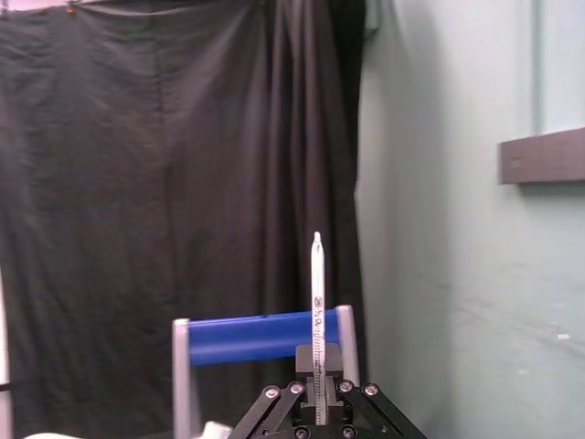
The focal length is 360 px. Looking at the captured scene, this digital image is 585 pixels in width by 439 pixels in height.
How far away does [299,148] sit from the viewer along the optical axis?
3.402ft

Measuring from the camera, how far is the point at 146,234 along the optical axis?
128.8 centimetres

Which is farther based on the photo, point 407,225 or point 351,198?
point 407,225

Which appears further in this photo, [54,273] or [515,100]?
[54,273]

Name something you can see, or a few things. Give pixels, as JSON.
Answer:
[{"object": "thermometer", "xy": [318, 294]}]

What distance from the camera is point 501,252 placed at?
2.591 feet

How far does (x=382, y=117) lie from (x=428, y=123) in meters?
0.26

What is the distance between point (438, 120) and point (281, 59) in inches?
19.66

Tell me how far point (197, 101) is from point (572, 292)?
45.83 inches

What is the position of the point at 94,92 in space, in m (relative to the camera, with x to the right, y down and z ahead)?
(-0.720, -0.474, 1.276)

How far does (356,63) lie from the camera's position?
113.0 centimetres

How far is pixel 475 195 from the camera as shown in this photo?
85.3 centimetres

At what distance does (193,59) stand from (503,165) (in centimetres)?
103.6

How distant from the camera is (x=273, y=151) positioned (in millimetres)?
1114

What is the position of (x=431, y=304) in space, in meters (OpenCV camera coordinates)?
(0.397, 0.230, 1.048)

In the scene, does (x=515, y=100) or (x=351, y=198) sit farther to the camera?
(x=351, y=198)

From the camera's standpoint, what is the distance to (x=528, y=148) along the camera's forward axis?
66.4cm

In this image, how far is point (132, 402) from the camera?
4.382 ft
